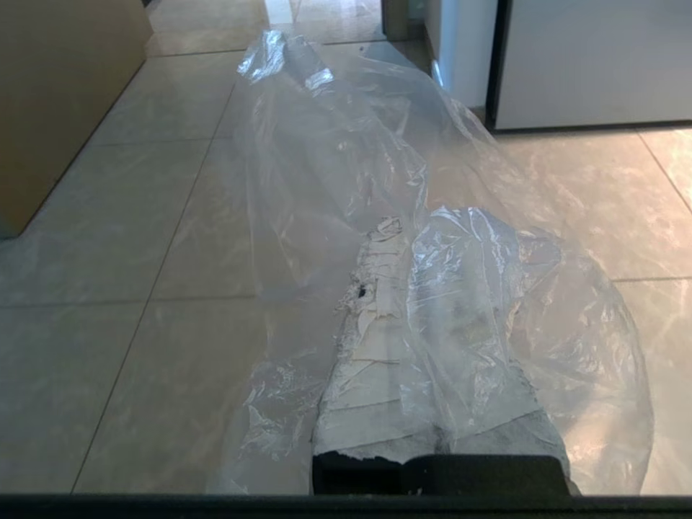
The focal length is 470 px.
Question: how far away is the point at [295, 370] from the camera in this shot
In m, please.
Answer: roughly 0.834 m

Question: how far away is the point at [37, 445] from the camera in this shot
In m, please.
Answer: roughly 0.822 m

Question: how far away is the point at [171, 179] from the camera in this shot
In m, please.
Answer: roughly 1.313 m

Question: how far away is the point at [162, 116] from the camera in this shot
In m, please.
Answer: roughly 1.562 m

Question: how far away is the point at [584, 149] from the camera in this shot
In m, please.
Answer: roughly 1.221 m

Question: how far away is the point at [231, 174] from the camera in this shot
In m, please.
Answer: roughly 1.300 m

